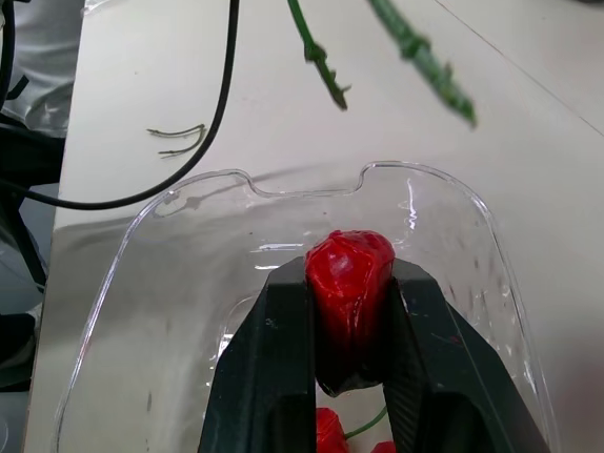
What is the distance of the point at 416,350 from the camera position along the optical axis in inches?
2.43

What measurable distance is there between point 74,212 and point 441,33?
35.9 centimetres

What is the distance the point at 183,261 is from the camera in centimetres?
26.0

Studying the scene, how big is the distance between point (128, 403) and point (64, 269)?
115mm

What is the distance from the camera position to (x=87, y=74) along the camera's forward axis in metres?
0.438

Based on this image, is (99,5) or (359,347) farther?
(99,5)

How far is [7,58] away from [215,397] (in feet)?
0.901

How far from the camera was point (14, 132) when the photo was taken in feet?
2.868

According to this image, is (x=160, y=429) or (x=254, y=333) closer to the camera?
(x=254, y=333)

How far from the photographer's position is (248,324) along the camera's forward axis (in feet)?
0.226

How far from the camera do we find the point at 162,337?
229 mm

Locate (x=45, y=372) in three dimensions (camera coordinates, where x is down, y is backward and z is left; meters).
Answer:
(0.082, -0.227, 0.144)

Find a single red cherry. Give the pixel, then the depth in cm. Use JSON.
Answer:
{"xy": [347, 279], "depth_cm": 7.3}

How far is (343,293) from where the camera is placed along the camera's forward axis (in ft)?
0.235

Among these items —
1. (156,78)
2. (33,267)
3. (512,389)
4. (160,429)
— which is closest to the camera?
(512,389)

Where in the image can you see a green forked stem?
(318, 52)

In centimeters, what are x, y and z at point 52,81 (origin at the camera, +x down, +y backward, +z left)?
(-29.4, -83.5, 50.7)

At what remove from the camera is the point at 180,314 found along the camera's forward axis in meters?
0.236

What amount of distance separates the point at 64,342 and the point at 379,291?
231mm
